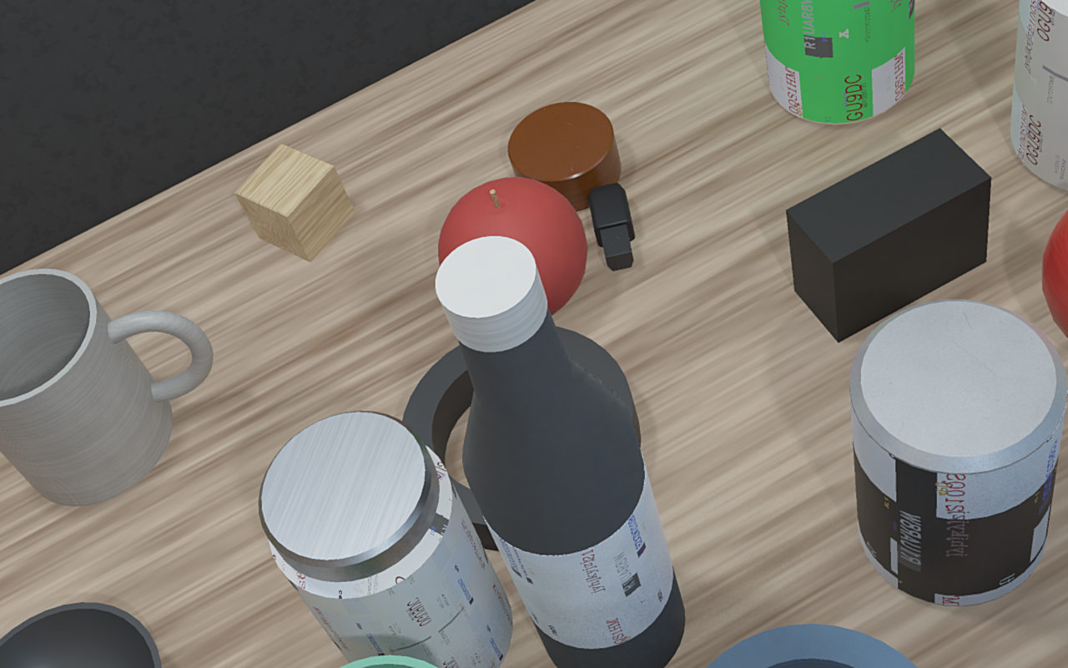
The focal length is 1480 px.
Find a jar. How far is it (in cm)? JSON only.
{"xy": [383, 544], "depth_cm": 50.5}
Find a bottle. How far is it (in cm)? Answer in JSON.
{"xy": [558, 472], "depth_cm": 47.4}
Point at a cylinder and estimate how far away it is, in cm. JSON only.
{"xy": [566, 150], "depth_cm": 73.9}
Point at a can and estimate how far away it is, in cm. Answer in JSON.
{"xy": [956, 448], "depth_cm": 50.2}
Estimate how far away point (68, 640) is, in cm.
64.4
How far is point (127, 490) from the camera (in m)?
0.703
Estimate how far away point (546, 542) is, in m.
0.496
